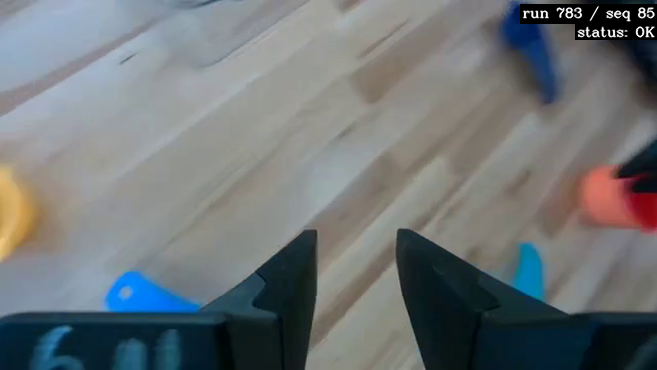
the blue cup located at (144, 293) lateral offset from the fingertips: left: 6.2 inches
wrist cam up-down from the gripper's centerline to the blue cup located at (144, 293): down: 4.4 inches
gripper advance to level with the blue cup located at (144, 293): 4.7 inches
